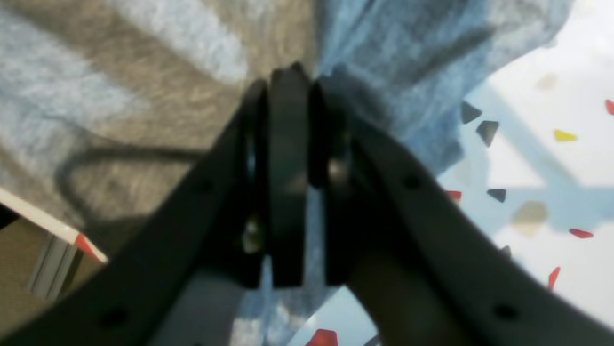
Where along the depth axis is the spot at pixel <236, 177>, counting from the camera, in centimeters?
8.7 centimeters
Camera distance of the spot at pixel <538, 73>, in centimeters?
16.4 centimeters
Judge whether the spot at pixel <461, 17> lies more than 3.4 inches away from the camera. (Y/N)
Y
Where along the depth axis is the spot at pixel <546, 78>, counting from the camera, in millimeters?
165 millimeters
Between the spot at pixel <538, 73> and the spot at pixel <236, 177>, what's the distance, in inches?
4.9 inches
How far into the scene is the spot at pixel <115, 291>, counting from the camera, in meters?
0.063 meters
